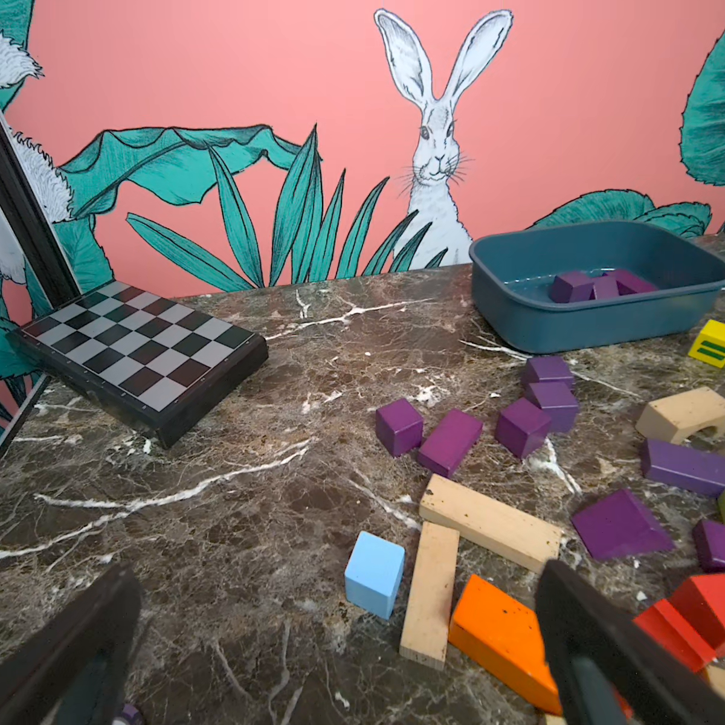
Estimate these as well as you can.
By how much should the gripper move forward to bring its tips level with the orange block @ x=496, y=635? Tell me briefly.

Approximately 6.4 centimetres.

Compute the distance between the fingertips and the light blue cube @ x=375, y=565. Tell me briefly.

The light blue cube @ x=375, y=565 is 16.4 centimetres away.

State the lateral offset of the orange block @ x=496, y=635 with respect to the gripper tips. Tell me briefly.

Just about 8.5 centimetres right.

